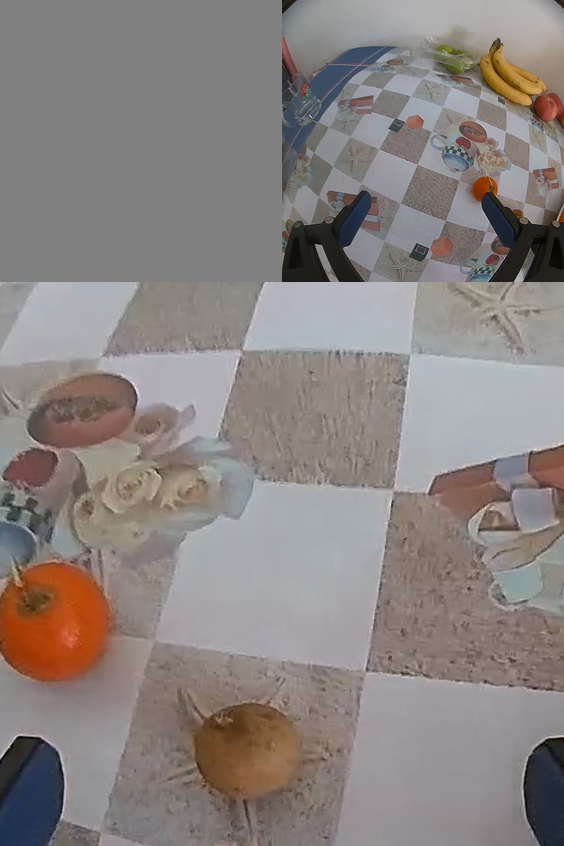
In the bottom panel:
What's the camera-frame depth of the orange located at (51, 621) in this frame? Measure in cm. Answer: Somewhere near 17.6cm.
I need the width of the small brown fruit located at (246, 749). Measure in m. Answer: Best guess: 0.028m.
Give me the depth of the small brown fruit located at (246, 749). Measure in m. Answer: It's 0.154m away.
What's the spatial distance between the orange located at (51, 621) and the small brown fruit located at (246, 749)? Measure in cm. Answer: approx 6.8cm
